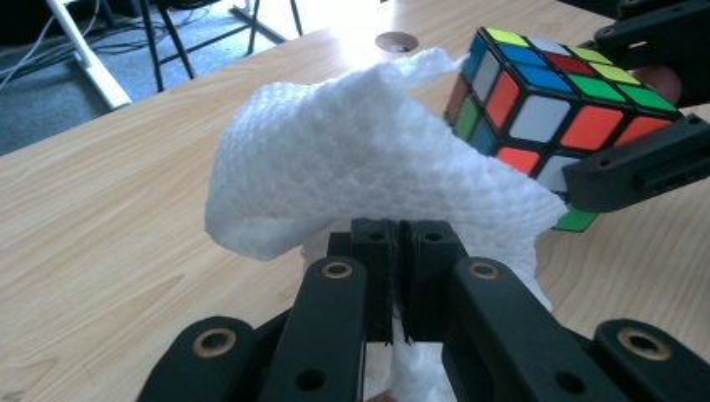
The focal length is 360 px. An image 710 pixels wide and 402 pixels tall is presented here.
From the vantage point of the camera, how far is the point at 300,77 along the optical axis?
14.37 inches

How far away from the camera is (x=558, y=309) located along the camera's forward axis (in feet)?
0.697

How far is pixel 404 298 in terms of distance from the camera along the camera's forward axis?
0.285 feet

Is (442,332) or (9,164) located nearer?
(442,332)

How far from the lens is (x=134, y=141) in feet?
0.991

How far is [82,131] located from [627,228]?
0.434 meters

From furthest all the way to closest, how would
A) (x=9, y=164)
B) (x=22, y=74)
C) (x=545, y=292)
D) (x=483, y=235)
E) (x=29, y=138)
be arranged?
(x=22, y=74) > (x=29, y=138) > (x=9, y=164) > (x=545, y=292) > (x=483, y=235)

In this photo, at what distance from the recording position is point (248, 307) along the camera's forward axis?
0.211m

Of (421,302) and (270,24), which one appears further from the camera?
(270,24)

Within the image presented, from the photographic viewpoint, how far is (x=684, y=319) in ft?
0.688

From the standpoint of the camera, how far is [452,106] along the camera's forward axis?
160 millimetres

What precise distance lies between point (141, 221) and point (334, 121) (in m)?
0.225

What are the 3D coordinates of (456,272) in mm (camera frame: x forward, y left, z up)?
(72, -20, -14)

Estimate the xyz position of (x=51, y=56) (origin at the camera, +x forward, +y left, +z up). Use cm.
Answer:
(153.5, 129.4, 61.9)

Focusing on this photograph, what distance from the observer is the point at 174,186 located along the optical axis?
0.270 metres

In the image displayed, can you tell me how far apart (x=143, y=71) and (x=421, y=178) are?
1.696 m

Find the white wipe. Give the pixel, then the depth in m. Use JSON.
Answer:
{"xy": [369, 168], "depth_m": 0.083}

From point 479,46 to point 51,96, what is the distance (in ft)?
5.806
